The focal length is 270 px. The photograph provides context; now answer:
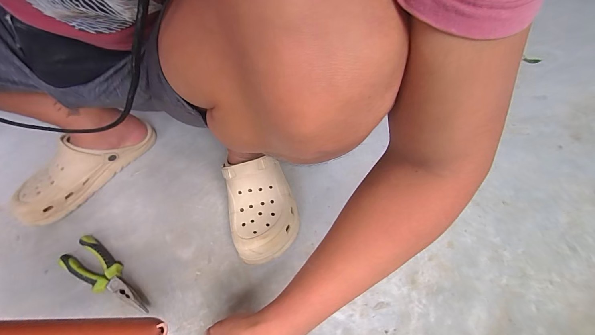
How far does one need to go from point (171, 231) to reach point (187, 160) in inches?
6.66

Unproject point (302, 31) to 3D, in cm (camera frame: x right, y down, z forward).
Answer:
(0.2, -5.6, 11.3)

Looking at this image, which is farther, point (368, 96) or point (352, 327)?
point (352, 327)

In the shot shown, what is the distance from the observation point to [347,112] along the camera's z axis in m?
0.14

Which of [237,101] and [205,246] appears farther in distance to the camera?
[205,246]

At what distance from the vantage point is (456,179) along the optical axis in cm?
22.5

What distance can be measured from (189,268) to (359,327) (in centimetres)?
28.8

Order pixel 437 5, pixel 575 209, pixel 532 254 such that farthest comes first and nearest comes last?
pixel 575 209, pixel 532 254, pixel 437 5

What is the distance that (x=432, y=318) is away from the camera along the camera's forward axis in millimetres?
401

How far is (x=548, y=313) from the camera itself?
39.6 centimetres

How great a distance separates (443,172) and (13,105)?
2.067 ft

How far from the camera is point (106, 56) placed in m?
0.32

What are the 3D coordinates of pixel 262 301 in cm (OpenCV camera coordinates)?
(-5.6, 21.0, 42.9)

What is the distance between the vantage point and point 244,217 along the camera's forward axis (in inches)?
17.79

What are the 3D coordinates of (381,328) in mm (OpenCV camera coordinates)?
(123, 235, 400)

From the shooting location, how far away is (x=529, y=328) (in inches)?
15.15

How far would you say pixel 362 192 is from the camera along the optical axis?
276mm

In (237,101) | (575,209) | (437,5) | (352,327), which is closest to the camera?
(437,5)

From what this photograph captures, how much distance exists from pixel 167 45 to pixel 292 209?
34.9cm

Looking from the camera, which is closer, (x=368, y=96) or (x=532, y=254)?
(x=368, y=96)

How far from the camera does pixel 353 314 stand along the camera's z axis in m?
0.41

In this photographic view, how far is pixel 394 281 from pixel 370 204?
253 millimetres

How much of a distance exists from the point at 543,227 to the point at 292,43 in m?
0.59
